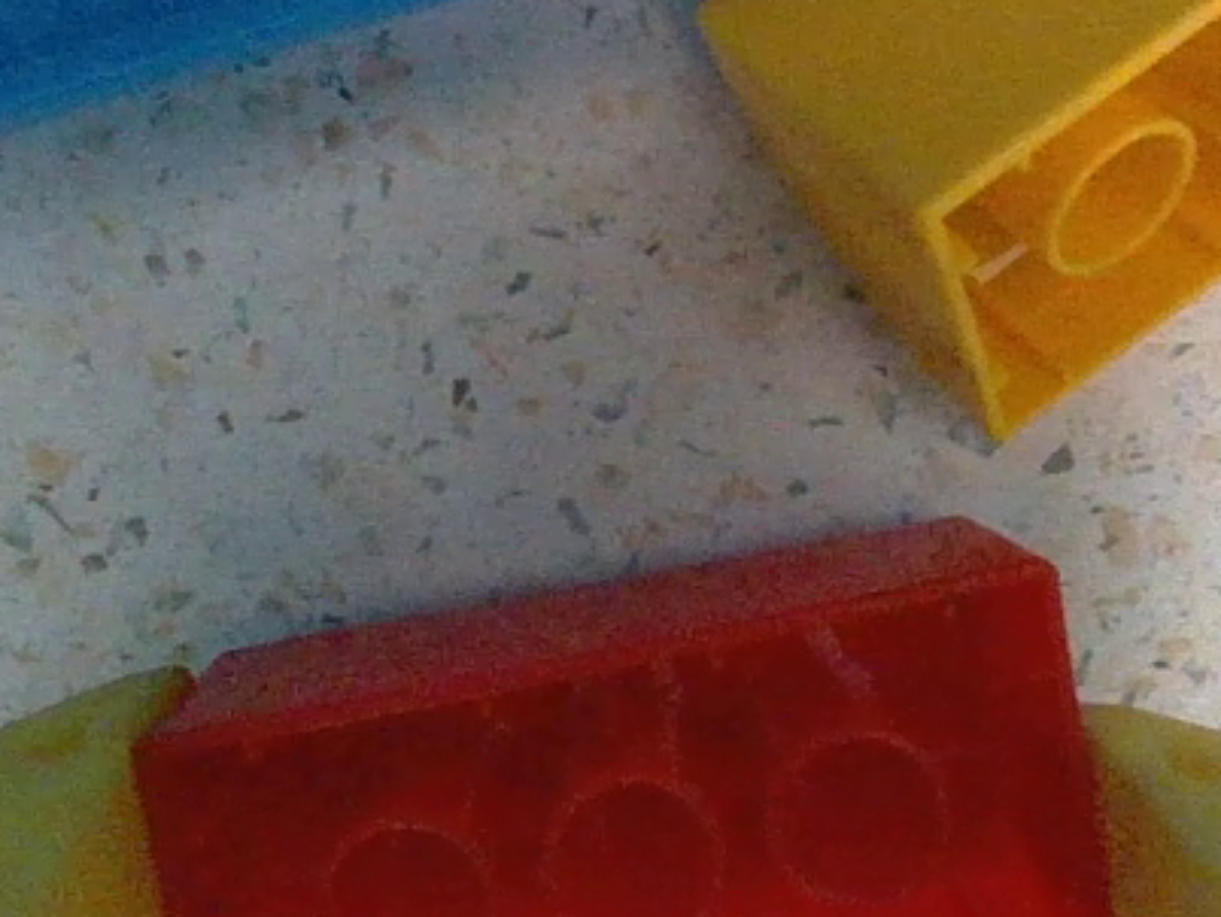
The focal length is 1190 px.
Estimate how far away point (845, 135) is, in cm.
7.7
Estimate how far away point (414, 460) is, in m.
0.10
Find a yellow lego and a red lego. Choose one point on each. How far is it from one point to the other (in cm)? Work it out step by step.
Yellow lego: at (1025, 71), depth ≈ 7.4 cm
Red lego: at (733, 809), depth ≈ 8.2 cm
Gap across the image ≈ 5.3 cm
Depth gap = 8.2 − 7.4 = 0.8 cm
Distance = √(gap across the image² + depth gap²) = √(5.3² + 0.8²) = 5.4 cm
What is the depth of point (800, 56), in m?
0.08
